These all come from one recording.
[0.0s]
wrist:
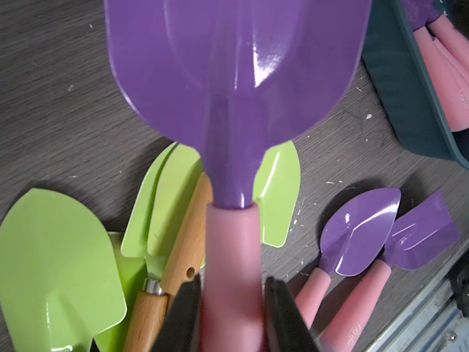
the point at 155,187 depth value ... 20 centimeters
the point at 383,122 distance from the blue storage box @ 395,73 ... 6 centimeters
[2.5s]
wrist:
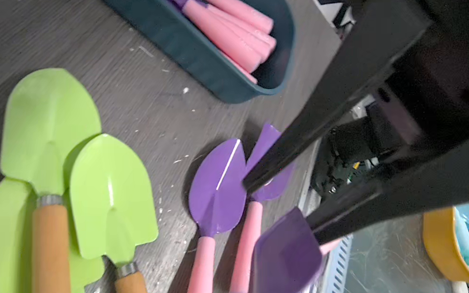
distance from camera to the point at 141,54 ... 33 centimeters
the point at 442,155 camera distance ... 10 centimeters
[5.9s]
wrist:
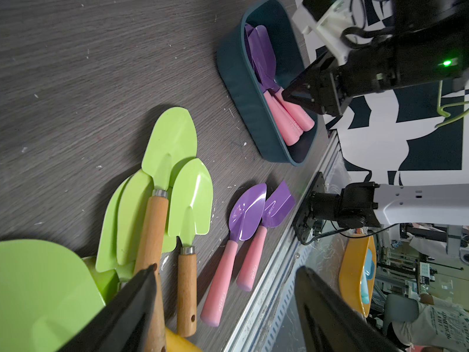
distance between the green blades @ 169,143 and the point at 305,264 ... 44 centimeters
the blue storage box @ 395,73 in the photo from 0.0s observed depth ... 24 centimeters
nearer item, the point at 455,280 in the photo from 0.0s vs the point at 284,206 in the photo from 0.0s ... the point at 284,206 in the photo from 0.0s
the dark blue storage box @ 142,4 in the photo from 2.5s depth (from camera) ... 30 centimeters
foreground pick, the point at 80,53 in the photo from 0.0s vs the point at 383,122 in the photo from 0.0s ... the point at 80,53 in the photo from 0.0s
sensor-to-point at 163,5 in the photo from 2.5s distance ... 29 centimeters
